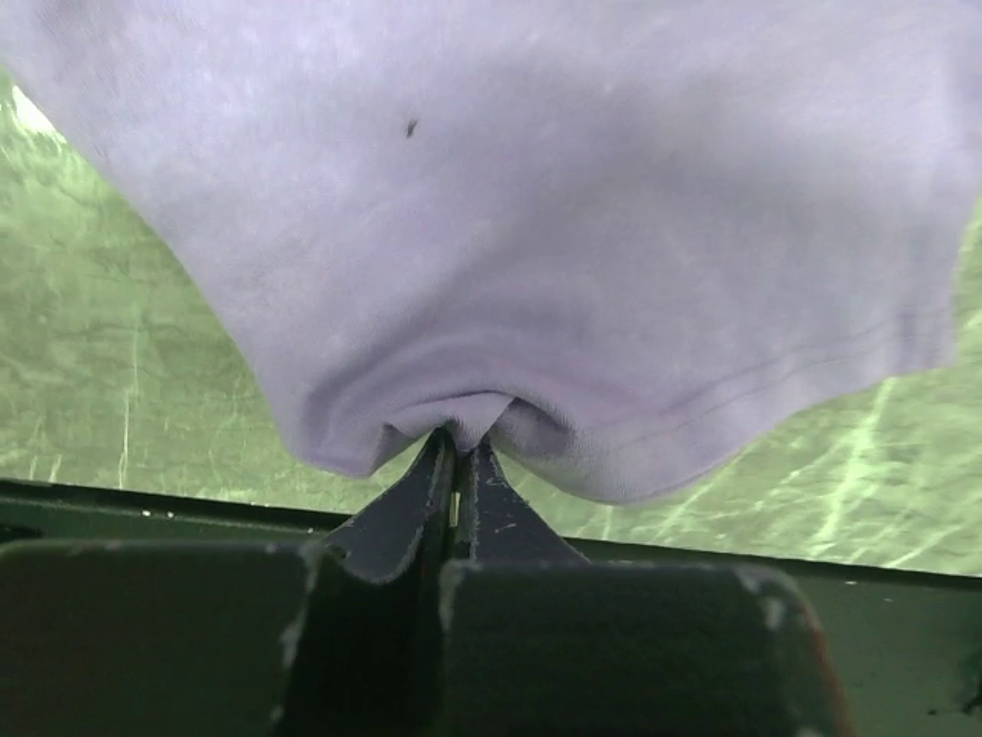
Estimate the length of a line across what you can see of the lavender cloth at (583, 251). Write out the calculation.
Physical size ≈ 20.9 cm
Endpoints: (174, 251), (958, 251)
Size in the image = 958 - 174 = 784 px
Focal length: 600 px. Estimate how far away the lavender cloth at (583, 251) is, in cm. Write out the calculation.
Depth = focal length * physical size / size in the image = 600 * 20.9 / 784 = 16.0 cm
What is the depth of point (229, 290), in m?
0.144
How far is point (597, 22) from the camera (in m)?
0.128
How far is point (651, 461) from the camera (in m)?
0.187
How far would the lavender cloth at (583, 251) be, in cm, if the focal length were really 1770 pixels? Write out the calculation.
Depth = focal length * physical size / size in the image = 1770 * 20.9 / 784 = 47.2 cm
